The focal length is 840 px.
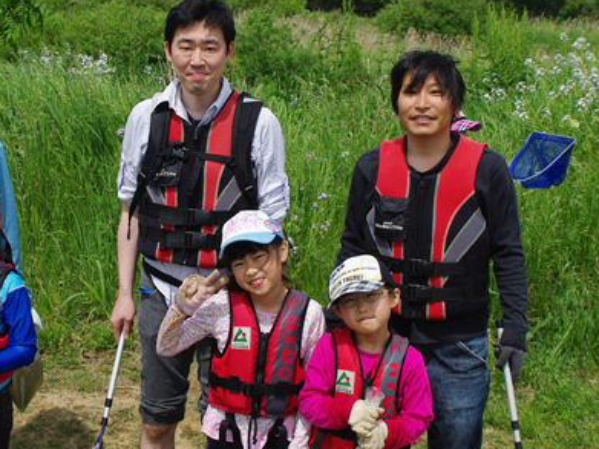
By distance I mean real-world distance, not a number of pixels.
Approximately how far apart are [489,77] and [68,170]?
17.4ft

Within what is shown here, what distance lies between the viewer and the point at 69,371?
5112 millimetres

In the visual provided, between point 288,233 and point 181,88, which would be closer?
point 181,88

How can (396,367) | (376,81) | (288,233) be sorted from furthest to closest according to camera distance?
(376,81), (288,233), (396,367)

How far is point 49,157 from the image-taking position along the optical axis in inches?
247

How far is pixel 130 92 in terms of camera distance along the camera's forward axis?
7.16m

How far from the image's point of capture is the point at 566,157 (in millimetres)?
3654

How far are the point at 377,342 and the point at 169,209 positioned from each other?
0.88 m

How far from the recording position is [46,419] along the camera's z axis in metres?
4.58

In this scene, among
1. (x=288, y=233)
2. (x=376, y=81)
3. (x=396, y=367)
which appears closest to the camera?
(x=396, y=367)

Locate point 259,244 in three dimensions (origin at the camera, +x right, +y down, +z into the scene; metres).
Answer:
(-0.13, 0.06, 2.76)

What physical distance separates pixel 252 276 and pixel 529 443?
239cm

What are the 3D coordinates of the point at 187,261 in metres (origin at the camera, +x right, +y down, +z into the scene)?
(-0.41, 0.14, 3.11)

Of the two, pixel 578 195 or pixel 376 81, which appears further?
pixel 376 81

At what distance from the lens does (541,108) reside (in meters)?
7.47

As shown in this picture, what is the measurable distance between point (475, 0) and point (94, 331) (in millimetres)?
23760

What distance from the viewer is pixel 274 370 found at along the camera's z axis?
2.83m

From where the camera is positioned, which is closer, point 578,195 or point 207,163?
point 207,163

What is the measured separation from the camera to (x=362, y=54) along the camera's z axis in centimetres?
993

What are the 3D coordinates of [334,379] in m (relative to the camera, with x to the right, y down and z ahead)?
(0.11, 0.50, 2.81)

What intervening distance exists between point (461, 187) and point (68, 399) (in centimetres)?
281

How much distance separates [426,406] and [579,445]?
6.55 feet

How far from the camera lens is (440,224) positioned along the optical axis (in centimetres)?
308
